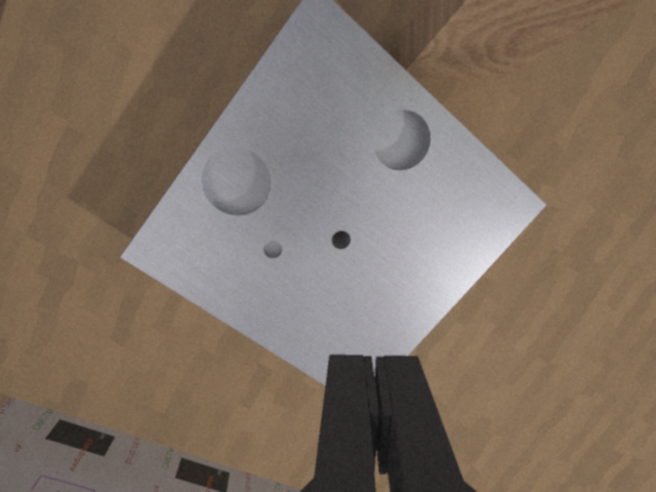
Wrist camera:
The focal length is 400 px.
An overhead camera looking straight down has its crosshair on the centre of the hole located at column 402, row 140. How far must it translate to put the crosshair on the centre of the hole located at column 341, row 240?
approximately 3 inches

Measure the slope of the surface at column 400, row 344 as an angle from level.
approximately 0°

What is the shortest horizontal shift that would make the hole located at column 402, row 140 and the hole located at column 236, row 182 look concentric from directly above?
approximately 4 inches

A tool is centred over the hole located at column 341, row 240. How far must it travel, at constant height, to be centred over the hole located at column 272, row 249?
approximately 2 inches

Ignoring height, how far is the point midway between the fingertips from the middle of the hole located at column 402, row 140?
approximately 3 inches

